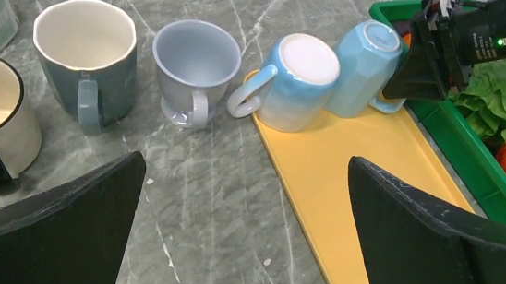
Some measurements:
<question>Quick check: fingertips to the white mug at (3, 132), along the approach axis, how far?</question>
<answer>approximately 8.4 centimeters</answer>
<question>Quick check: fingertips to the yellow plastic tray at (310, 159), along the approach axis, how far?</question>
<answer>approximately 15.8 centimeters</answer>
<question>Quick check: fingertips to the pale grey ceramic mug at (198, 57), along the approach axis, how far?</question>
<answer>approximately 21.8 centimeters</answer>
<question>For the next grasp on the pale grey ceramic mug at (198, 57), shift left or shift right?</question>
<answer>left</answer>
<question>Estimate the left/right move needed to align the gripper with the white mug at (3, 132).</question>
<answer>19.2 centimeters left</answer>
